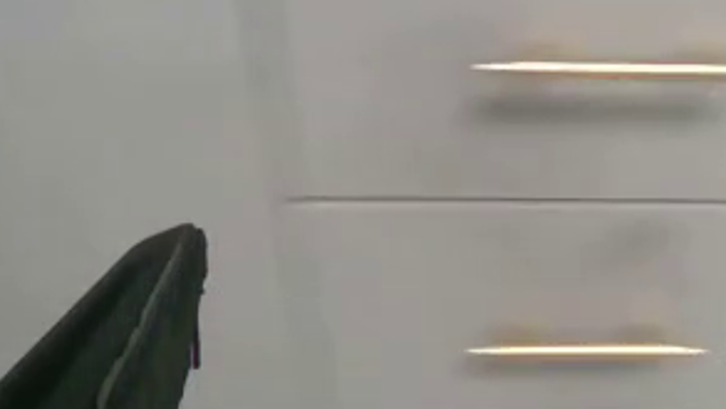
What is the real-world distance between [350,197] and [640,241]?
0.201m

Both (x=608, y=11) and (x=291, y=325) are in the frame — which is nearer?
(x=608, y=11)

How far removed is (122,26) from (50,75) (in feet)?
0.188

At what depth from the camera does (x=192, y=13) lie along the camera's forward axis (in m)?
0.466

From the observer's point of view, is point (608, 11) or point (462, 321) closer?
point (608, 11)

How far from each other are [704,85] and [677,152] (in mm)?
47

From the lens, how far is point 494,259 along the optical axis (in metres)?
0.561

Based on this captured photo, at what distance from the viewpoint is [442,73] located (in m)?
0.477

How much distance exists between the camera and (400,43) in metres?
0.469

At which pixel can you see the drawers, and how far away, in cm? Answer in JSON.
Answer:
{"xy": [412, 73], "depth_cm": 47.9}

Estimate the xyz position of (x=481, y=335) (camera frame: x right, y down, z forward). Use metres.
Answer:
(0.091, 0.101, 0.607)

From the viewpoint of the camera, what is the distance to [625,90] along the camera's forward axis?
1.558ft

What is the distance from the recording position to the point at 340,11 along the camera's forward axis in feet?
1.511

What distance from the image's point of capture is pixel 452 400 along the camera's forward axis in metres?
0.656

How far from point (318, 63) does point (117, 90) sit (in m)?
0.119

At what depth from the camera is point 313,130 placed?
0.507 meters

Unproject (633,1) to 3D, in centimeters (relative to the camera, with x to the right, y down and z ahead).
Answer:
(15.0, -11.2, 44.2)
